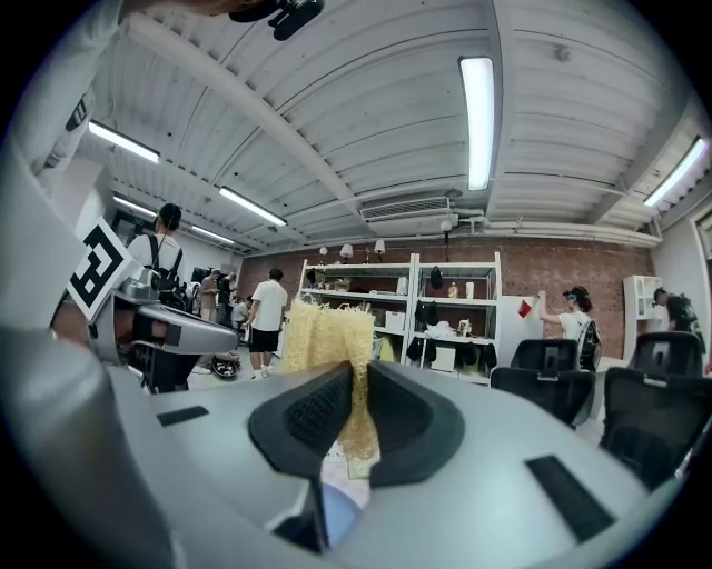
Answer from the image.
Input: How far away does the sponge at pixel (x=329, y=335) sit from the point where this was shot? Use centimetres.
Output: around 10.6cm
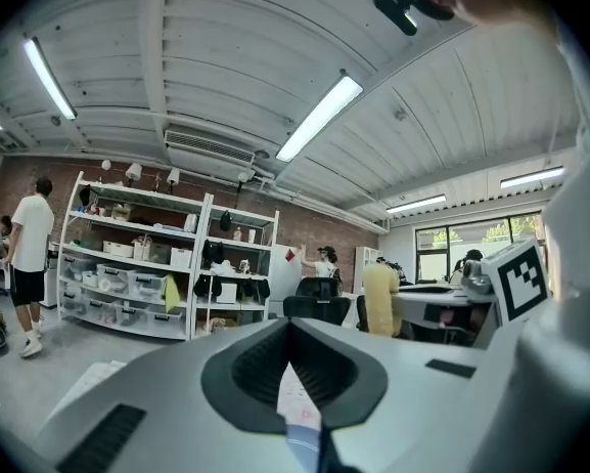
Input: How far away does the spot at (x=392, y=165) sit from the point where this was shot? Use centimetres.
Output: around 211.4cm
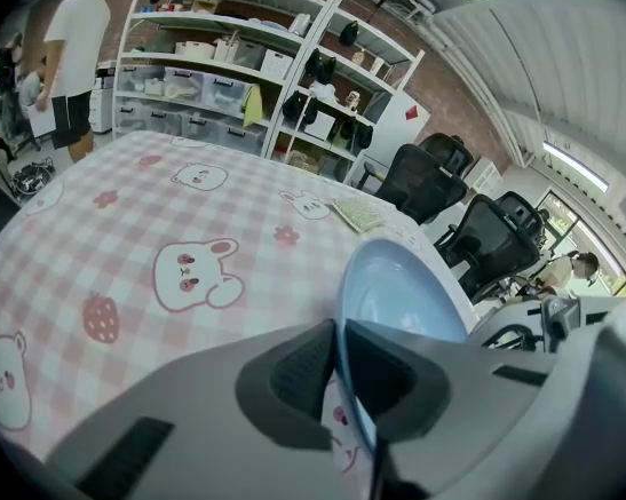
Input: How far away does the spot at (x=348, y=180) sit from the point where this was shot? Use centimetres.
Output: around 193.4cm
